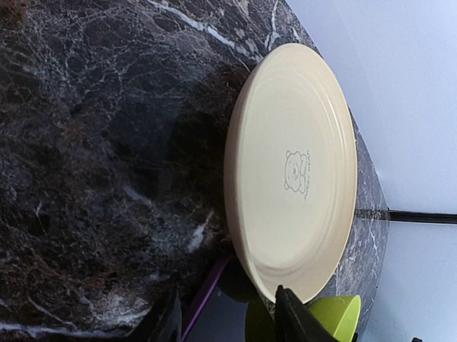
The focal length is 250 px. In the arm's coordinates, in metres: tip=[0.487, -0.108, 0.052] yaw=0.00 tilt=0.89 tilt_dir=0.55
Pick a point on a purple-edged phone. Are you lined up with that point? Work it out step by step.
Purple-edged phone: at (227, 311)
Going straight down, the gripper lands at: (177, 277)
Error right in the image ≈ 0.027 m
Error up in the image ≈ -0.030 m
Image right, in the arm's axes = (cos(yaw), sin(yaw)) = (cos(0.00), sin(0.00)) = (1.000, 0.000)
Image up, in the arm's axes = (-sin(yaw), cos(yaw)) = (0.000, 1.000)
Move = error right × image right + error up × image up = 0.027 × (1.000, 0.000) + (-0.030) × (0.000, 1.000) = (0.027, -0.030) m
Goal = tip + move = (0.487, -0.108) + (0.027, -0.030) = (0.514, -0.138) m
Length of the move = √(0.027² + (-0.030)²) = 0.040 m
Lined up (within 0.02 m)? 0.040 ≥ 0.02, so no
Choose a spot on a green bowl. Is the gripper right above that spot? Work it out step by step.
Green bowl: at (337, 313)
Going straight down, the gripper lands at: (177, 277)
Error right in the image ≈ 0.137 m
Error up in the image ≈ -0.080 m
Image right, in the arm's axes = (cos(yaw), sin(yaw)) = (cos(0.00), sin(0.00)) = (1.000, 0.000)
Image up, in the arm's axes = (-sin(yaw), cos(yaw)) = (0.000, 1.000)
Move = error right × image right + error up × image up = 0.137 × (1.000, 0.000) + (-0.080) × (0.000, 1.000) = (0.137, -0.080) m
Goal = tip + move = (0.487, -0.108) + (0.137, -0.080) = (0.624, -0.188) m
Length of the move = √(0.137² + (-0.080)²) = 0.159 m
Lined up (within 0.02 m)? 0.159 ≥ 0.02, so no
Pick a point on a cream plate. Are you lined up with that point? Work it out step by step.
Cream plate: at (290, 165)
Going straight down, the gripper lands at: (177, 277)
Error right in the image ≈ 0.102 m
Error up in the image ≈ 0.058 m
Image right, in the arm's axes = (cos(yaw), sin(yaw)) = (cos(0.00), sin(0.00)) = (1.000, 0.000)
Image up, in the arm's axes = (-sin(yaw), cos(yaw)) = (0.000, 1.000)
Move = error right × image right + error up × image up = 0.102 × (1.000, 0.000) + 0.058 × (0.000, 1.000) = (0.102, 0.058) m
Goal = tip + move = (0.487, -0.108) + (0.102, 0.058) = (0.589, -0.050) m
Length of the move = √(0.102² + 0.058²) = 0.117 m
Lined up (within 0.02 m)? 0.117 ≥ 0.02, so no
